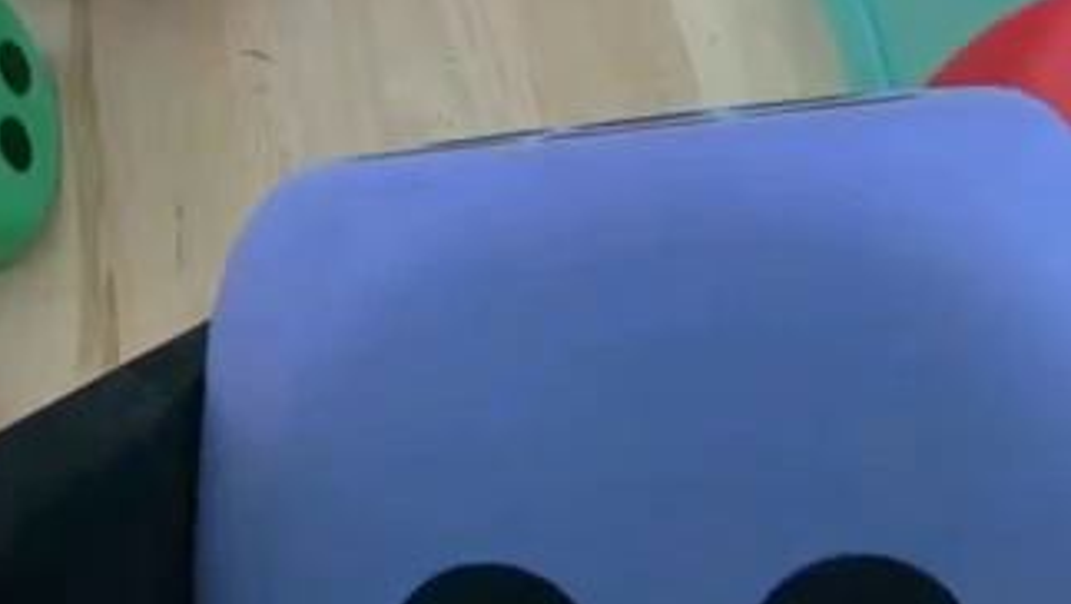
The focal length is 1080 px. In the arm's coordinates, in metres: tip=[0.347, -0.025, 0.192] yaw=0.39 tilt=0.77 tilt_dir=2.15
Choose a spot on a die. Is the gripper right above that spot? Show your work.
Die: at (704, 433)
Spot straight below the gripper: (649, 355)
Gap right in the image ≈ 0.006 m
Gap up in the image ≈ -0.013 m
Image right, in the arm's axes = (cos(yaw), sin(yaw)) = (cos(0.39), sin(0.39)) = (0.925, 0.380)
Image up, in the arm's axes = (-sin(yaw), cos(yaw)) = (-0.380, 0.925)
Move = gap right × image right + gap up × image up = 0.006 × (0.925, 0.380) + (-0.013) × (-0.380, 0.925) = (0.010, -0.010) m
Target = tip + move = (0.347, -0.025) + (0.010, -0.010) = (0.357, -0.035) m
Distance to move = √(0.010² + (-0.010)²) = 0.014 m
Lined up (within 0.02 m)? 0.014 < 0.02, so yes
